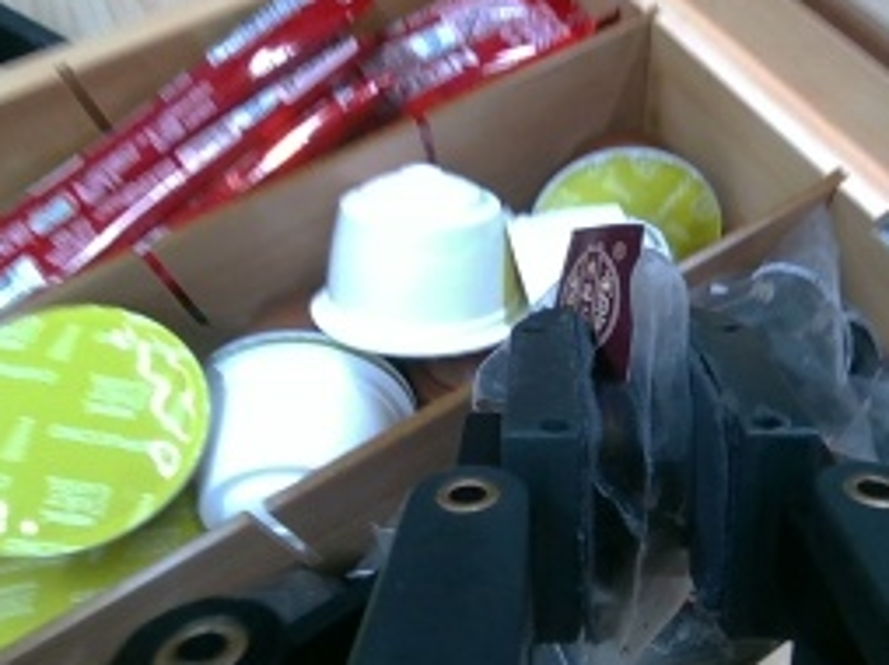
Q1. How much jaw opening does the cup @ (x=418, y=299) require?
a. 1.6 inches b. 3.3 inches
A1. a.

